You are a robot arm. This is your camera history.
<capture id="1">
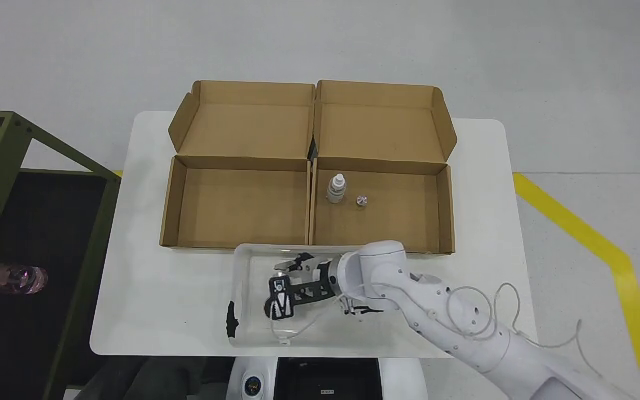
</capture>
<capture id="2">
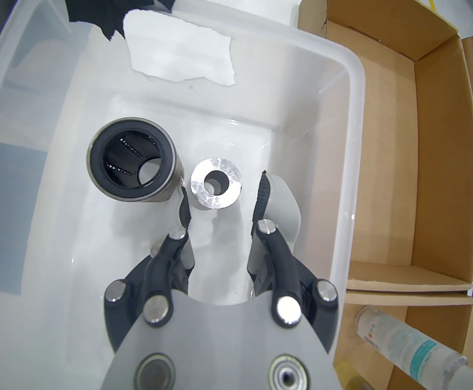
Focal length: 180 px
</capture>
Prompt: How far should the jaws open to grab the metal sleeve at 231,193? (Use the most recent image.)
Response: approx. 3.8cm

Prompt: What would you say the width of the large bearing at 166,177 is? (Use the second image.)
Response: approx. 5.3cm

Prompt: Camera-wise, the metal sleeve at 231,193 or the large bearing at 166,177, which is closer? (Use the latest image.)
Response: the large bearing

